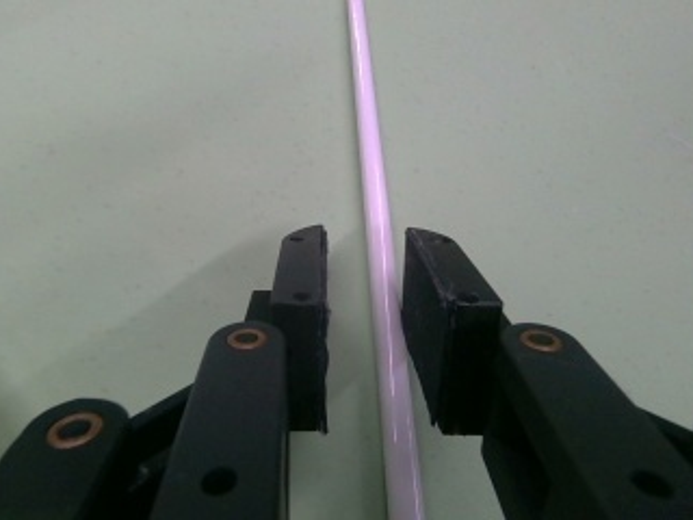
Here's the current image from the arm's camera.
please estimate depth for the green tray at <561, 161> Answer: Around 17.2 centimeters.
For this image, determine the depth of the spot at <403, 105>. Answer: Looks like 16.7 centimeters.
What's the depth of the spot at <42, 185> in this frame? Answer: About 13.1 centimeters from the camera.
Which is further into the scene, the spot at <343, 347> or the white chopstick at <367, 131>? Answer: The white chopstick at <367, 131>.
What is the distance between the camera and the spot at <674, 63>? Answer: Approximately 20.4 centimeters.
